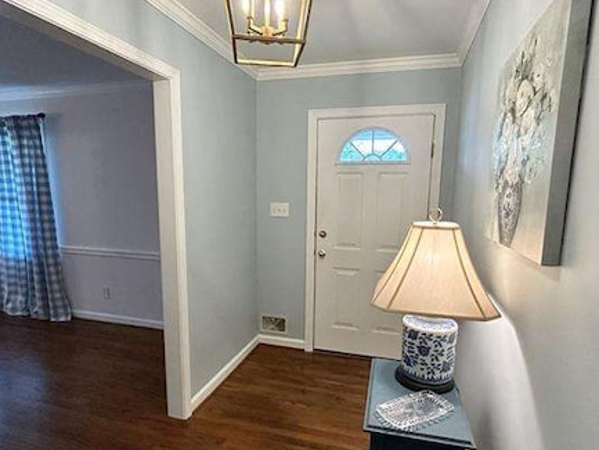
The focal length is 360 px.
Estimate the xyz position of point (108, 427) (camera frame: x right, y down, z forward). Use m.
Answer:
(-1.14, 1.21, 2.09)

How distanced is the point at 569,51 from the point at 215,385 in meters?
2.56

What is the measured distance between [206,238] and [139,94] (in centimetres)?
195

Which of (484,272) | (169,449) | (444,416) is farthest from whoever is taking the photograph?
(169,449)

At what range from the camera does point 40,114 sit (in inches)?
146

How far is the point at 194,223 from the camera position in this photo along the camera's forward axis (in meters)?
2.23

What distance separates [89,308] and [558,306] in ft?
14.1

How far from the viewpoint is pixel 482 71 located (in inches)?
72.8

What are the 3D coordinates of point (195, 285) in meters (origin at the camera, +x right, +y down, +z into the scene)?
(-0.65, 0.39, 2.25)

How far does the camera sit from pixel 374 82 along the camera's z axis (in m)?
2.81

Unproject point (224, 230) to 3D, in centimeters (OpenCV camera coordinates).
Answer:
(-54, 5, 261)

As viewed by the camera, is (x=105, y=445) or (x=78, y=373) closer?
(x=105, y=445)

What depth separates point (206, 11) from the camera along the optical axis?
206 centimetres

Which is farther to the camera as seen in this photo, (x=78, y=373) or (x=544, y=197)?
(x=78, y=373)

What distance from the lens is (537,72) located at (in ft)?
3.07

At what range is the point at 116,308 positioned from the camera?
381 cm

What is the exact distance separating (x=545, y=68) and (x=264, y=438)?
211 cm

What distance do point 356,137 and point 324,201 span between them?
1.83 ft

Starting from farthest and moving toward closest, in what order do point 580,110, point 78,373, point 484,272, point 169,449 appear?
1. point 78,373
2. point 169,449
3. point 484,272
4. point 580,110

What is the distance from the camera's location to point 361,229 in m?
2.90

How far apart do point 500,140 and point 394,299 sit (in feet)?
2.27

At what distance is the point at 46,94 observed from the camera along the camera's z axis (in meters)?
3.73
